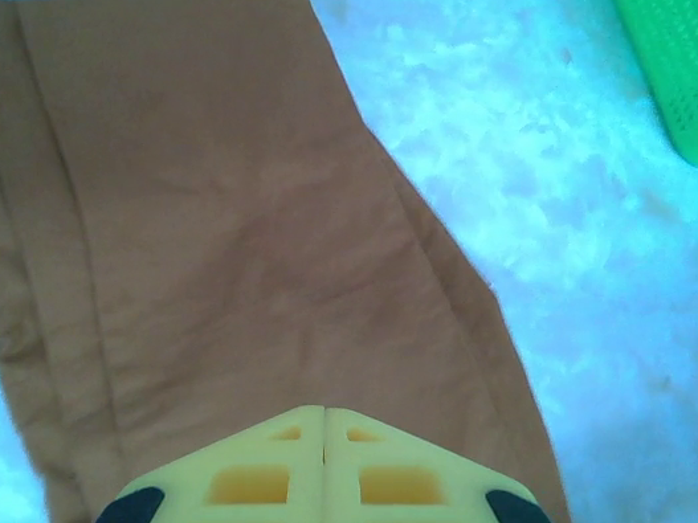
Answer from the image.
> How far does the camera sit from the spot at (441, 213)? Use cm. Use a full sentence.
Looking through the camera, the spot at (441, 213) is about 36 cm away.
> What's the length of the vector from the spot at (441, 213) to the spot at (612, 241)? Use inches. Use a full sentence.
The distance of the spot at (441, 213) from the spot at (612, 241) is about 5 in.
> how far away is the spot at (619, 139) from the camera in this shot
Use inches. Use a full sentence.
The distance from the camera to the spot at (619, 139) is 16 in.
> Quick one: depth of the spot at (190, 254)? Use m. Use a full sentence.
The distance from the camera to the spot at (190, 254) is 0.30 m.
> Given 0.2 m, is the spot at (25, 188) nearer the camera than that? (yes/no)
no
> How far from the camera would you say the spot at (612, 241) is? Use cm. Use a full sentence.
The range from the camera to the spot at (612, 241) is 38 cm.
